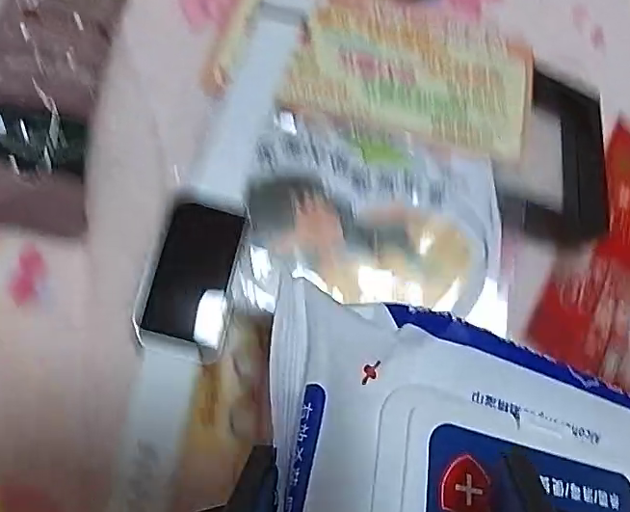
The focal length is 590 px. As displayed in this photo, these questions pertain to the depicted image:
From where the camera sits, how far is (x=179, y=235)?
0.157 m

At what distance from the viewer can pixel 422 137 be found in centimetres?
18.5

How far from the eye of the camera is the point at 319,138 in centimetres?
18.1

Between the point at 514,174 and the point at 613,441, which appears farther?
the point at 514,174

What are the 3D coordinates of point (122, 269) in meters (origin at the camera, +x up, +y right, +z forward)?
(-0.003, -0.051, 0.152)

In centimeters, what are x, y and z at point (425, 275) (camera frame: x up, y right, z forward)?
(-0.6, 3.3, 17.5)

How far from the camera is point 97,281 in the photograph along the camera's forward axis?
148 mm

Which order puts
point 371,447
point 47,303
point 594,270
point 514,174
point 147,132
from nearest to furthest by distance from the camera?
point 371,447 < point 47,303 < point 147,132 < point 514,174 < point 594,270

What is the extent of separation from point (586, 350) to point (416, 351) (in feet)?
0.382

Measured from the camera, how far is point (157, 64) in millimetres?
171

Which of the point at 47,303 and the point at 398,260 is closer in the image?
the point at 47,303

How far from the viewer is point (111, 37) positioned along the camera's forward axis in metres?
0.160

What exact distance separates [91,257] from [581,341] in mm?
176

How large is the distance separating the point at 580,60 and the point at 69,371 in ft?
0.833

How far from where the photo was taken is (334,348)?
12.3 cm

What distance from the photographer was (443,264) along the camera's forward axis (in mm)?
176

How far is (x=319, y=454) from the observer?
0.368ft

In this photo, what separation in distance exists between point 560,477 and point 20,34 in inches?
7.29

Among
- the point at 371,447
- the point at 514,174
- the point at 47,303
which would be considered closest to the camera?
the point at 371,447

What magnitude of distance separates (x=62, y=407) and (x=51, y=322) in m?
0.021

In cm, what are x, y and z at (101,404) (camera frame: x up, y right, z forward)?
(-3.6, -5.4, 13.9)

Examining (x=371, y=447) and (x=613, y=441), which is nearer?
(x=371, y=447)

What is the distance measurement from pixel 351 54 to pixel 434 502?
0.466 ft
